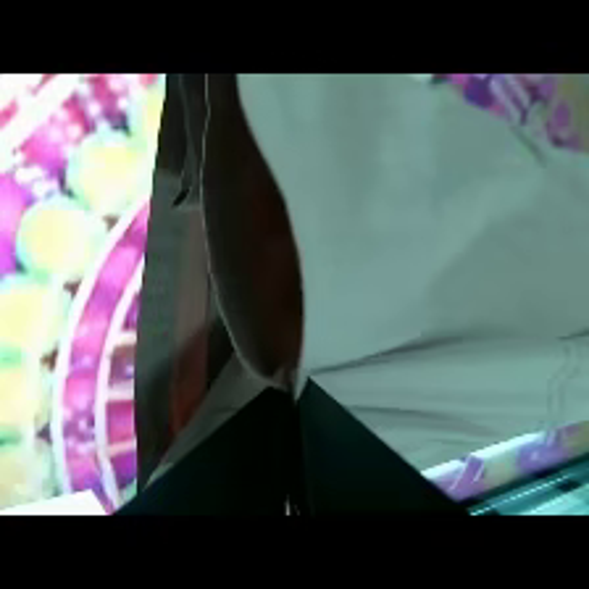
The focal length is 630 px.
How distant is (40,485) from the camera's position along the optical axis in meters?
0.253

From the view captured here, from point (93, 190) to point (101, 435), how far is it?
100 millimetres

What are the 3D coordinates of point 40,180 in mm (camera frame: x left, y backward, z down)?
(83, -224, -44)

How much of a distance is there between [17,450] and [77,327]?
5.4cm

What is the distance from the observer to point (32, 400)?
243 millimetres

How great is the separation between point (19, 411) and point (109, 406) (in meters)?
0.035

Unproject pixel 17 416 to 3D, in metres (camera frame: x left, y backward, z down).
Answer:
(0.099, -0.242, 0.043)

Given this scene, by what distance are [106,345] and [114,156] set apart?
74mm

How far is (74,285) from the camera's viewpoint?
0.240 meters

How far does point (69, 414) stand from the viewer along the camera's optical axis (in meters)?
0.252

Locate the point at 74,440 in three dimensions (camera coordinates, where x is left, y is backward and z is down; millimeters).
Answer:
(81, -256, 55)

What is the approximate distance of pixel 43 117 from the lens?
0.719ft

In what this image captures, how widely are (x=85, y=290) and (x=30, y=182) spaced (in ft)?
0.146

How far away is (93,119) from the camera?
22.6 cm

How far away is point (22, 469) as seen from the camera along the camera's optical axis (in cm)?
24.8

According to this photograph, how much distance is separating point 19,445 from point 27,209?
0.092m

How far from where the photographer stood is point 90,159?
0.753 feet

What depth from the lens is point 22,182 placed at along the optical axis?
0.222m
